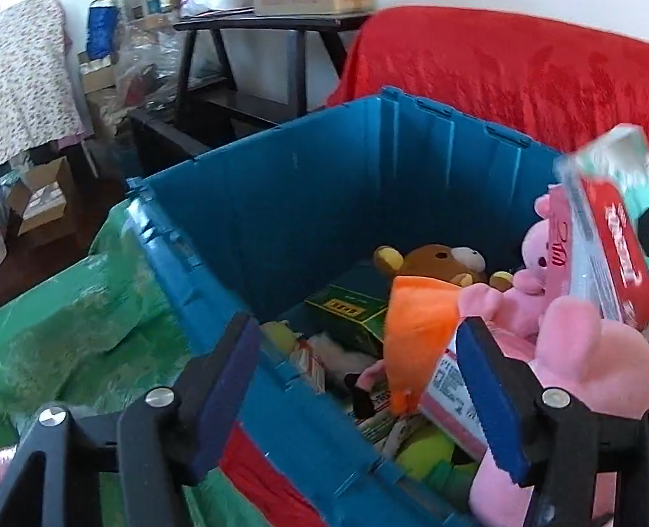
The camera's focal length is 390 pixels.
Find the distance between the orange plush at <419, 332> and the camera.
32.4 centimetres

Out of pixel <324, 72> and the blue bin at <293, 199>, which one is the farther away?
pixel <324, 72>

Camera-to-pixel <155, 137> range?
110.4 centimetres

